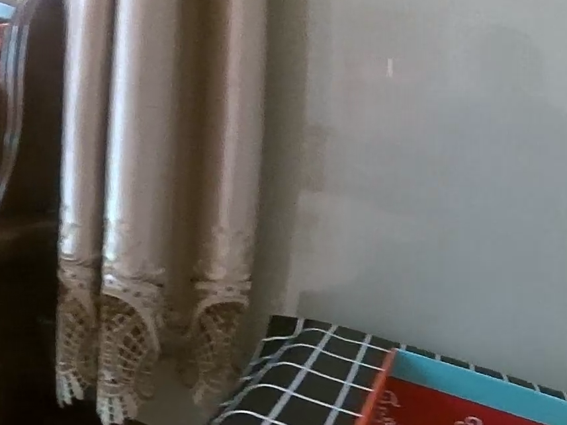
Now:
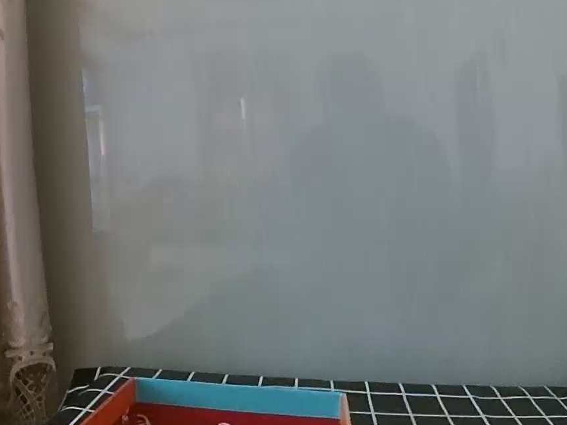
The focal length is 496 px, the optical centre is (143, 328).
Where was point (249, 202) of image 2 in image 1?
[489, 175]
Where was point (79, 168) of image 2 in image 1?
[308, 96]
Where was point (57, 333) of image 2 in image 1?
[255, 271]
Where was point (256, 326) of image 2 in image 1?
[471, 309]
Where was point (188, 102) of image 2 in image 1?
[438, 53]
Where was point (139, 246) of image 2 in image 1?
[365, 194]
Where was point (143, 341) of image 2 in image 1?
[349, 298]
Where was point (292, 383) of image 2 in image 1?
[502, 378]
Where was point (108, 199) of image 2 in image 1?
[337, 137]
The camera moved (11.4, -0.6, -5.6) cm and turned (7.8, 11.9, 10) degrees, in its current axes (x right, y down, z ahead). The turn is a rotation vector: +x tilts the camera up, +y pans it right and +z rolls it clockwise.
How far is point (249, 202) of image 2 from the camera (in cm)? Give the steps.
Match in image 1: (489, 175)
Lens distortion: too large to triangulate
Estimated depth ≈ 53.0 cm
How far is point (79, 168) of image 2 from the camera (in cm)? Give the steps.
Match in image 1: (308, 96)
Lens distortion: too large to triangulate
Estimated depth ≈ 58.9 cm
